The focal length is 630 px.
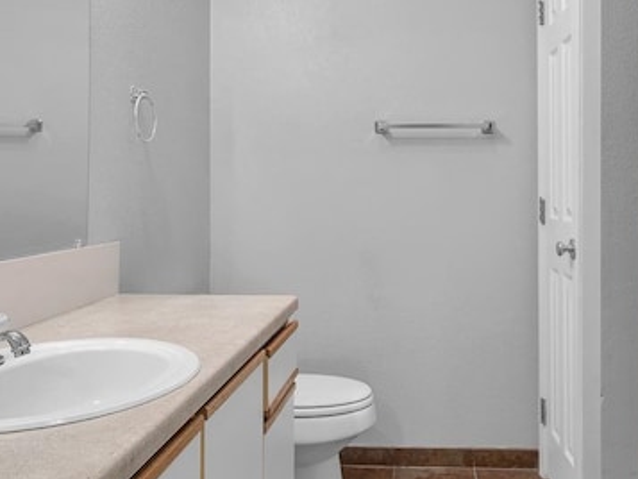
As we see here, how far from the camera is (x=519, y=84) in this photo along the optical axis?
2.45 m

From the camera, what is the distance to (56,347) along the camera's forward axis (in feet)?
4.00

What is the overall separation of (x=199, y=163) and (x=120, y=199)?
66 centimetres

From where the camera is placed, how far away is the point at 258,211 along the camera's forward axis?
2.68 meters

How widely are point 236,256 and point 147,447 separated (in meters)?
1.91

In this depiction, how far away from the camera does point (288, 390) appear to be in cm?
169

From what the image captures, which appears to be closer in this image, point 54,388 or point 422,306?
point 54,388

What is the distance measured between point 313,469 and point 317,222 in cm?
97

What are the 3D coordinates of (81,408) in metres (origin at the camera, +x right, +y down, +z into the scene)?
(-0.32, 0.23, 0.91)

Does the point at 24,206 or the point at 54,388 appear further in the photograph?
the point at 24,206

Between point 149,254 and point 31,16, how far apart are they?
875mm

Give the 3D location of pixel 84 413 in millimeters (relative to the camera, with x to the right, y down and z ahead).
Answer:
(-303, 227, 868)

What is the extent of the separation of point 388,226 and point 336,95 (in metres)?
0.58

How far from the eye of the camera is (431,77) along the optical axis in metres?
2.52

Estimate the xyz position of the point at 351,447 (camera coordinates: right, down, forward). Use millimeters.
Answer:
(140, 862, 2634)

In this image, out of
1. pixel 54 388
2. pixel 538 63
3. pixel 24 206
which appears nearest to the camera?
pixel 54 388

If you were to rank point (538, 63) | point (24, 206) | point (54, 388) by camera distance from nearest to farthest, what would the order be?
point (54, 388) → point (24, 206) → point (538, 63)

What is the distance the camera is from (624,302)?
161 centimetres

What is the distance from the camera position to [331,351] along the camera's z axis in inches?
104

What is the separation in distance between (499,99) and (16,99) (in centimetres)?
174

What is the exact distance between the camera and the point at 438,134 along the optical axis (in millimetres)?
2504

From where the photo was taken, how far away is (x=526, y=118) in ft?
8.06
